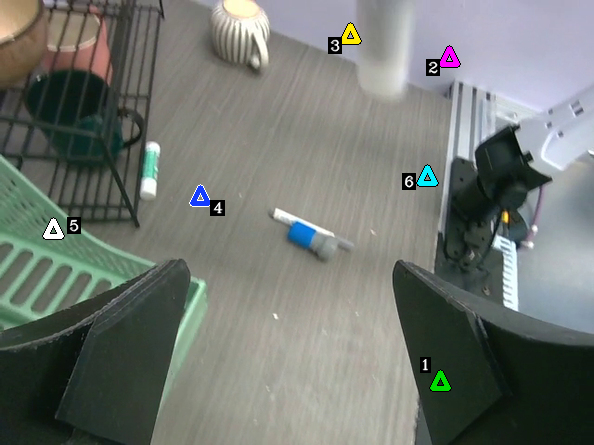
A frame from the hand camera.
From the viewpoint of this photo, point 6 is 59.4 cm away.
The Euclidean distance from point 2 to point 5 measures 70.9 cm.
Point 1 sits 10.2 cm from the camera.
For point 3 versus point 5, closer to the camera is point 5.
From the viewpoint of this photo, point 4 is 49.2 cm away.
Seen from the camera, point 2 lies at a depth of 69.4 cm.
